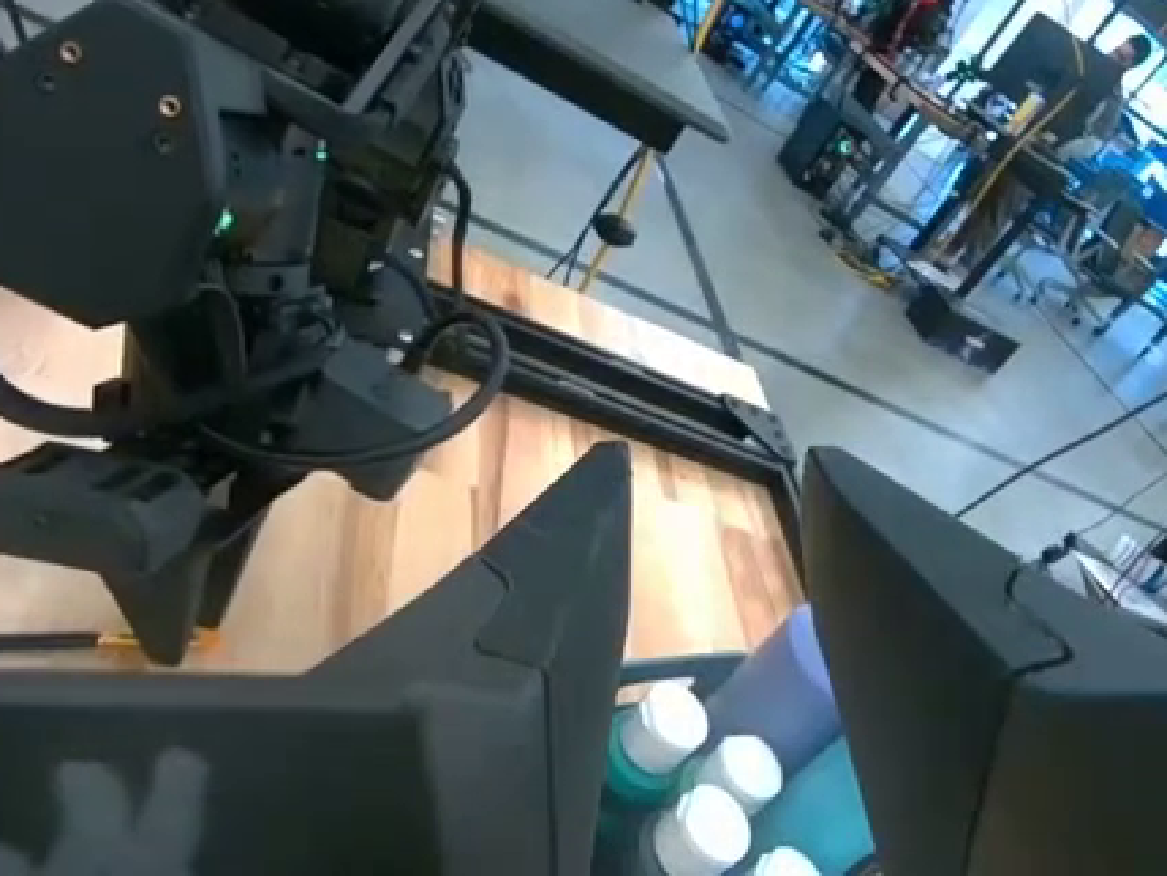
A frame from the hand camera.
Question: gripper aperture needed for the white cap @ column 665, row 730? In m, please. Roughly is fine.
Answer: The white cap @ column 665, row 730: about 0.03 m.

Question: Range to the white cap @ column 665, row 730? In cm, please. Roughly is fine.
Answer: The camera is 32 cm from the white cap @ column 665, row 730.

